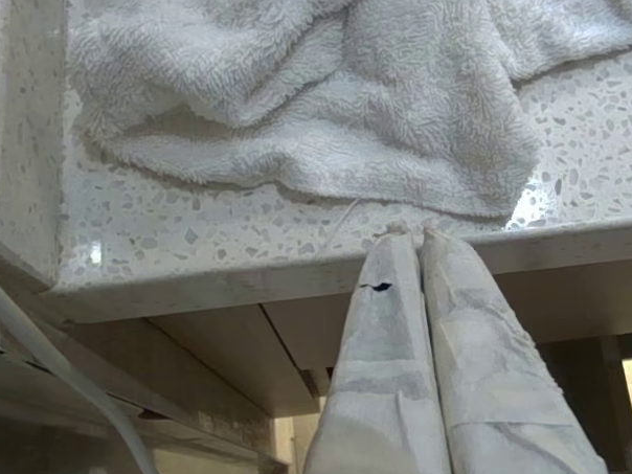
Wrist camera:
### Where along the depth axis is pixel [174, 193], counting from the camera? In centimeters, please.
21.8 cm

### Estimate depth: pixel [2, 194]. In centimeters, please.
18.6 cm

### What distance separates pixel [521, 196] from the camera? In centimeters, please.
20.8 cm

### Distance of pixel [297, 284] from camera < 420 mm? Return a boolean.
true

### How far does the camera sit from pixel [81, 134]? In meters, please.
0.228 m

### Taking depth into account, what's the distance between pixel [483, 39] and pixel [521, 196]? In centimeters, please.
4.8 cm

